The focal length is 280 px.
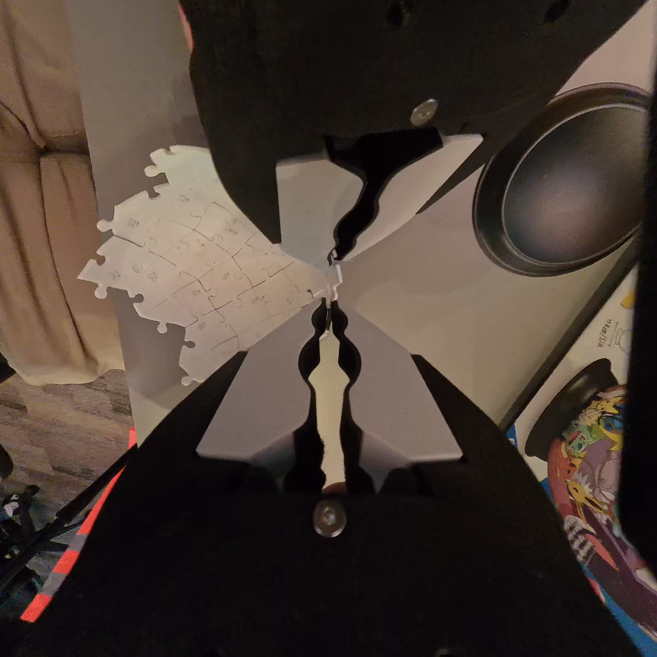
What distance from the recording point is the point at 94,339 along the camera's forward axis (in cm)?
29.6

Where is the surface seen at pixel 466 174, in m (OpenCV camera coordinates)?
(0.049, -0.055, 0.098)

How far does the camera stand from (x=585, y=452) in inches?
6.34

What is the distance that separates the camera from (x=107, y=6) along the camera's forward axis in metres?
0.139

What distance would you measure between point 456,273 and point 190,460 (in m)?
0.174

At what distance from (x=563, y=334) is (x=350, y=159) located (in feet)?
0.635

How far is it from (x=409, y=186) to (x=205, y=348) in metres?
0.159

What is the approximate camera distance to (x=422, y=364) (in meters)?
0.091

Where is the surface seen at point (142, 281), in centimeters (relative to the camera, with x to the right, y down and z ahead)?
(-11.1, -2.8, 16.4)

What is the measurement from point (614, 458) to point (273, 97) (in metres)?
0.221

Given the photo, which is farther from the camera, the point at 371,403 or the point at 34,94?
the point at 34,94

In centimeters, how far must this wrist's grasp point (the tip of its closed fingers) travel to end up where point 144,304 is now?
11.5

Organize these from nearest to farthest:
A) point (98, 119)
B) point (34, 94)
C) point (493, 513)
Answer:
point (493, 513) → point (98, 119) → point (34, 94)

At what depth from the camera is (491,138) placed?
0.271 feet

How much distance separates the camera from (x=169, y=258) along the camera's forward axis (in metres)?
0.166

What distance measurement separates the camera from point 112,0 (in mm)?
138

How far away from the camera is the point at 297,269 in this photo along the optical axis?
181 mm

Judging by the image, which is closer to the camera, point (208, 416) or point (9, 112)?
point (208, 416)

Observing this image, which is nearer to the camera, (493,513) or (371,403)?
(493,513)

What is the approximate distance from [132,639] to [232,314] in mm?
163

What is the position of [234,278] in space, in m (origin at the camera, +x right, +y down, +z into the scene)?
(-0.062, -0.033, 0.182)

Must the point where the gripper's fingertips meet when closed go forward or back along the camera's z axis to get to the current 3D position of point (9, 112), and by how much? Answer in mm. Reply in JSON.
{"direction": "forward", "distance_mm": 67}

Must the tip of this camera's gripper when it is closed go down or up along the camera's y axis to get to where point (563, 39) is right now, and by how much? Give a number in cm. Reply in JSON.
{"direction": "up", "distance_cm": 4.1}

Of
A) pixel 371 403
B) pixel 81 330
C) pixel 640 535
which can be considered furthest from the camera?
pixel 81 330

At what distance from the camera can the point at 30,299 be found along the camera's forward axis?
258 millimetres

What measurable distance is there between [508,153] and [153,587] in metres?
0.200

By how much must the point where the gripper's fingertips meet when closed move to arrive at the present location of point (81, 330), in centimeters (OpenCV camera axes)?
(-25.9, 1.7, 13.6)
